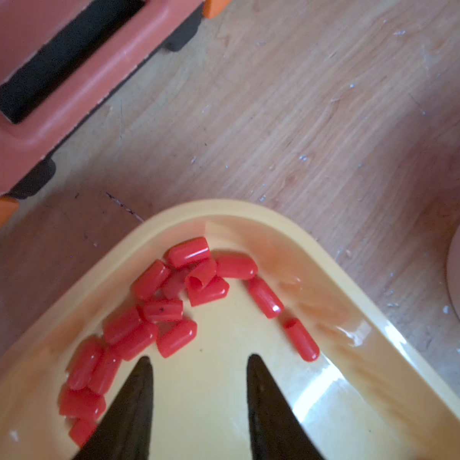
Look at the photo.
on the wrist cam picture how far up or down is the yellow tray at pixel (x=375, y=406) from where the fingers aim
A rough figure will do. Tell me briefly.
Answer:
Move 7 cm down.
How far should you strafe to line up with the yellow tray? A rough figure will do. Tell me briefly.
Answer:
Probably 10 cm to the right.
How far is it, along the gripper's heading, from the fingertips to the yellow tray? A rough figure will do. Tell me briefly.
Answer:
It's 3 cm.
